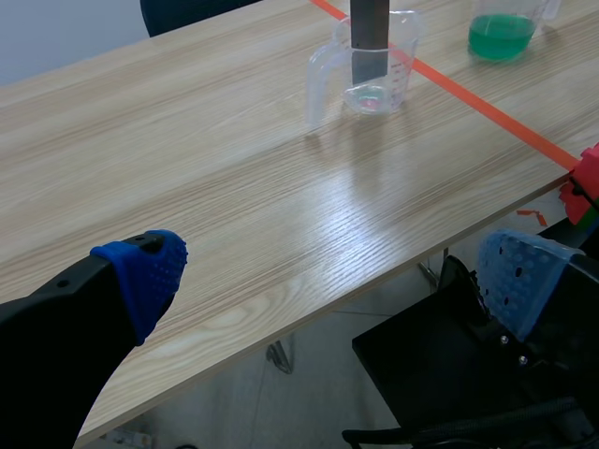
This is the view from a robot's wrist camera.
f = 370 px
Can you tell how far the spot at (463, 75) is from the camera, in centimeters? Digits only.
46.4
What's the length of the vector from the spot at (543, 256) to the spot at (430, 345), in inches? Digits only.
17.3
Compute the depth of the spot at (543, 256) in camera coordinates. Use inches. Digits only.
3.5
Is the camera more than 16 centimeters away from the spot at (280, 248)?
yes
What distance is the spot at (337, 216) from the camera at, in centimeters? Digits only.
34.8
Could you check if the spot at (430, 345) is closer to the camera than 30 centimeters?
no
